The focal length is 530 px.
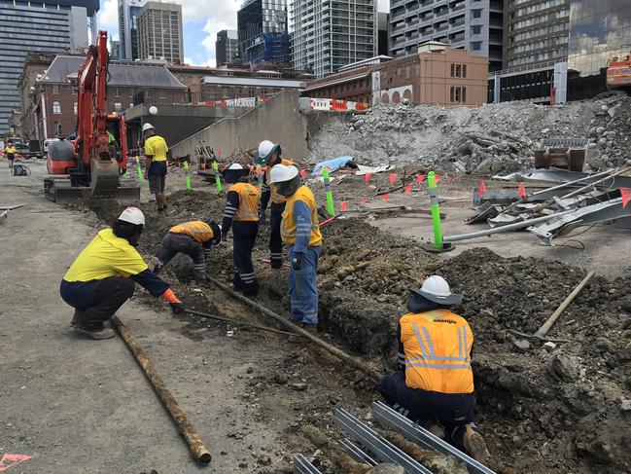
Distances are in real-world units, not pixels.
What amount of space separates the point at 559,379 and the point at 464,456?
159cm

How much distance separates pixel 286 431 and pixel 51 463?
153cm

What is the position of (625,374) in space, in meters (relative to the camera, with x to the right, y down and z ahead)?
(2.42, 1.07, 4.16)

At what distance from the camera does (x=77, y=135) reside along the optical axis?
627 inches

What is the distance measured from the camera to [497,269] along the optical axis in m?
6.23

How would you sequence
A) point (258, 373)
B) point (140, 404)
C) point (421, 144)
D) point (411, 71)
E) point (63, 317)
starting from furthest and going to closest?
point (411, 71) > point (421, 144) > point (63, 317) > point (258, 373) > point (140, 404)

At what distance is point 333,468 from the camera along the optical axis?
3.38 metres

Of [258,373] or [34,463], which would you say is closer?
[34,463]

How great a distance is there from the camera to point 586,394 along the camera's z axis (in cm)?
402

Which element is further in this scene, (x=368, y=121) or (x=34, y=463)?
(x=368, y=121)

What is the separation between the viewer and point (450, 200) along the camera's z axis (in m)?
13.2

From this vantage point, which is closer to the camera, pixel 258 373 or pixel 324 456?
pixel 324 456

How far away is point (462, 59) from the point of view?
52.4 metres

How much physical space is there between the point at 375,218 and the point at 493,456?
290 inches

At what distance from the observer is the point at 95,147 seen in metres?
14.5

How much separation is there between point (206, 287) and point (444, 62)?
46.9 meters

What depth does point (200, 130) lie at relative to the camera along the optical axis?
33.7m

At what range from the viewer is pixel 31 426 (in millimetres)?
3773

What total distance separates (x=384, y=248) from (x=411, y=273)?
1364 millimetres

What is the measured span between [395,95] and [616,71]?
2698 cm

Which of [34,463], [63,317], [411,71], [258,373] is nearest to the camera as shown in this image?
[34,463]

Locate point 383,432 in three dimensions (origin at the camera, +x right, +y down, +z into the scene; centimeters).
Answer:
(44, 128, 348)

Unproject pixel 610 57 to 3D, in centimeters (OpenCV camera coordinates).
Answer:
(3505, -2129, 6347)
